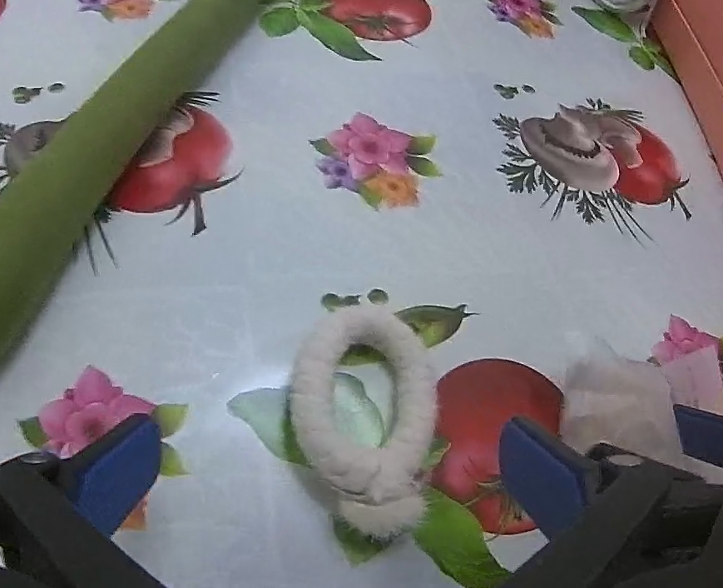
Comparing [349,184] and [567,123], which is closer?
[349,184]

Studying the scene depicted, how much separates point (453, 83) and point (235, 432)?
21.9cm

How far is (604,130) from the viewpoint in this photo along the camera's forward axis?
1.090 feet

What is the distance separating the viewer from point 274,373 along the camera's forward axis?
0.725 feet

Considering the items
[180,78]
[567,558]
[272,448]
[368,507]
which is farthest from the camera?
[180,78]

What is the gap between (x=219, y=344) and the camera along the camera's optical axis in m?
0.222

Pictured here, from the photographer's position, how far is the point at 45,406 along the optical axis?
0.197m

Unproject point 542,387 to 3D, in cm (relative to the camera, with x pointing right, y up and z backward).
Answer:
(7.2, -3.7, -24.1)

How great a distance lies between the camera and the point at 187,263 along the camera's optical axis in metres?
0.236

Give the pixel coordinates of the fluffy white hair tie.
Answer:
(363,411)

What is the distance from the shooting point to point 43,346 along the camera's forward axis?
0.678ft

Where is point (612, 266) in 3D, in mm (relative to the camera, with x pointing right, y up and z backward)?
(120, 12, -281)

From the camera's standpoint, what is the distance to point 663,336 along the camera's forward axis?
0.870 feet

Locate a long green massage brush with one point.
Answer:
(135, 132)

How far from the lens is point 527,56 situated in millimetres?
352

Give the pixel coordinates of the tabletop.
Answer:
[417, 90]

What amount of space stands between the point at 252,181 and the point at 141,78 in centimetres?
6.8

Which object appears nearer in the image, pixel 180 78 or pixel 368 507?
pixel 368 507

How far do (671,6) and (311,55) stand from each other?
0.927 feet

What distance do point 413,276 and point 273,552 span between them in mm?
122
